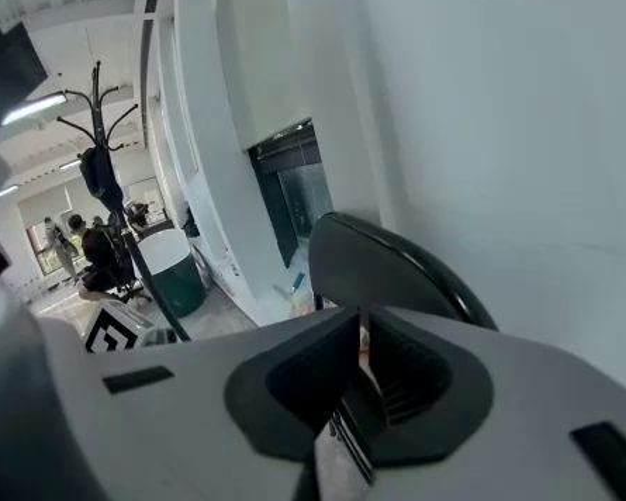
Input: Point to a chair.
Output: (393,263)
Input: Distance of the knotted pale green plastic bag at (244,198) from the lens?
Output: I can't tell, because I don't see any knotted pale green plastic bag.
